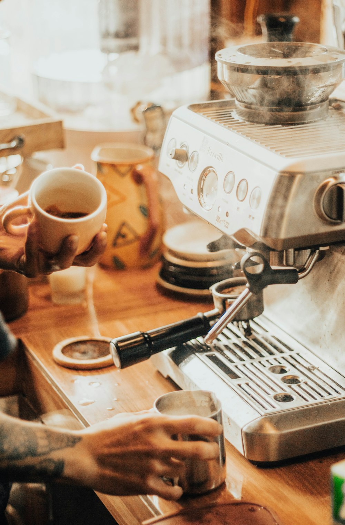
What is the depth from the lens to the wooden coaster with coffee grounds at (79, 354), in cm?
175.0
